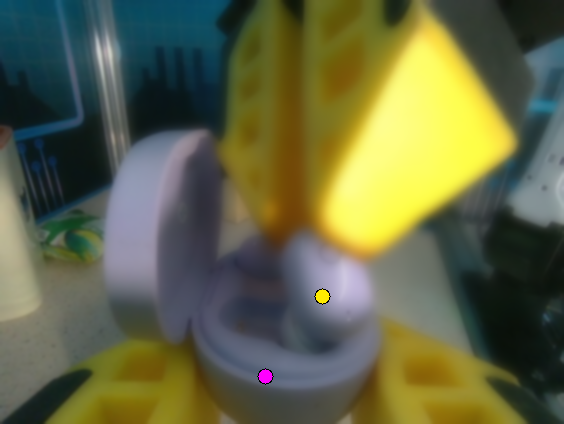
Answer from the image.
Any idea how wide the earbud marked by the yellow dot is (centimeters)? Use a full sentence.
To grasp the earbud marked by the yellow dot, the gripper must open about 1.4 centimetres.
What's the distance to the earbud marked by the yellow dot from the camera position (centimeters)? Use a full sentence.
As far as I can tell, the earbud marked by the yellow dot is 5.7 centimetres from the camera.
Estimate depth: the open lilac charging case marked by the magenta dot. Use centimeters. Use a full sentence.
The estimated depth of the open lilac charging case marked by the magenta dot from the camera is 6.5 centimetres.
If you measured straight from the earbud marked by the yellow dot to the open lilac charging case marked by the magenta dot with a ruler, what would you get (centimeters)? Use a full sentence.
Measured in 3D, the distance from the earbud marked by the yellow dot to the open lilac charging case marked by the magenta dot is 2.2 centimetres.
